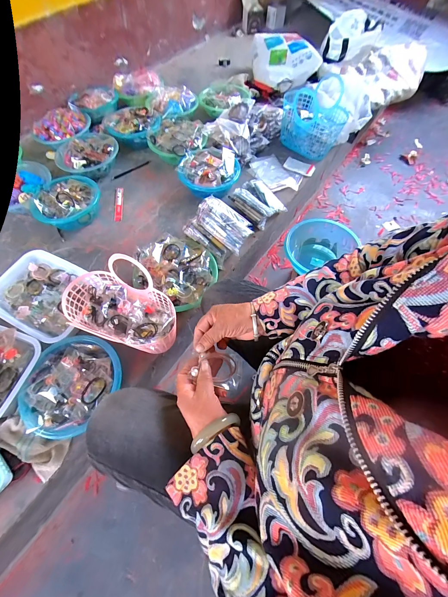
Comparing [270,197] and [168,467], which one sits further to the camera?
[270,197]

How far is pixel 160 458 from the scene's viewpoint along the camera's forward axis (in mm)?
337

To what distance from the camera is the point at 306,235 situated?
1.017 meters

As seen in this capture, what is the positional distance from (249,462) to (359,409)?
0.211 m

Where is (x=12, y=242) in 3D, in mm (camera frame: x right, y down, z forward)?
(-745, -198, 865)

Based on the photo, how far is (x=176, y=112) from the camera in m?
1.159

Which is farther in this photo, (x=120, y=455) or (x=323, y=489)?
(x=120, y=455)

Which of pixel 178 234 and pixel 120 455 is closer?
pixel 120 455

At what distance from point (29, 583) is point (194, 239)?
3.205ft

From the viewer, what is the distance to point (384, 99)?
126.2 centimetres

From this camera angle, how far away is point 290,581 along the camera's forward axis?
0.152m

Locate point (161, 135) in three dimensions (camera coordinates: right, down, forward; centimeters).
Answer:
(-26.2, -68.6, 103.6)

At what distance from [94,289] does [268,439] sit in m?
0.552

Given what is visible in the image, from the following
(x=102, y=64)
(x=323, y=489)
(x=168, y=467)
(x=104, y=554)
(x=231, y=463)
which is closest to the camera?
(x=323, y=489)

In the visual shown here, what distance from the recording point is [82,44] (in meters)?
1.091

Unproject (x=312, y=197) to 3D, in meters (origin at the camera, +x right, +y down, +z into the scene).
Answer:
(0.442, -0.502, 1.226)

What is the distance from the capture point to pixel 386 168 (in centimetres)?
133.9

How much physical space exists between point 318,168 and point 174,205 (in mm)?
662

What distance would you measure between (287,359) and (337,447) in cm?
10.5

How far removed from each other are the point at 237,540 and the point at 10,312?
2.520 feet

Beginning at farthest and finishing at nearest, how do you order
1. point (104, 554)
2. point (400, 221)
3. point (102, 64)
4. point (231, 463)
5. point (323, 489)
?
point (102, 64), point (400, 221), point (104, 554), point (231, 463), point (323, 489)

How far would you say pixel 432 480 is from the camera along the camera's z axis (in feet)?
0.346

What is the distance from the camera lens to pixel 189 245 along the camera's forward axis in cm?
75.9
